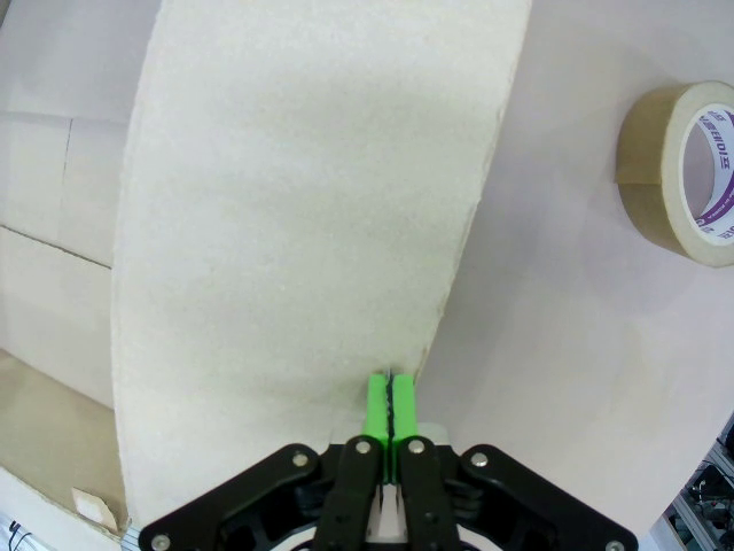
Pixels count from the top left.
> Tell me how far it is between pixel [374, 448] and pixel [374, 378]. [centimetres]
Best guess: 3.6 centimetres.
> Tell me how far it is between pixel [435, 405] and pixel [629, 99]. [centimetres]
Best guess: 23.9 centimetres.
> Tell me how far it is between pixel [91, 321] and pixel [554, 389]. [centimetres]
Best guess: 34.0 centimetres.
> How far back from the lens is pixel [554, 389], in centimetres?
About 26.1 centimetres.
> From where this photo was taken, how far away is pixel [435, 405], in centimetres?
It's about 26.6 centimetres away.
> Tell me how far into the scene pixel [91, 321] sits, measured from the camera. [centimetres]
25.7 centimetres.
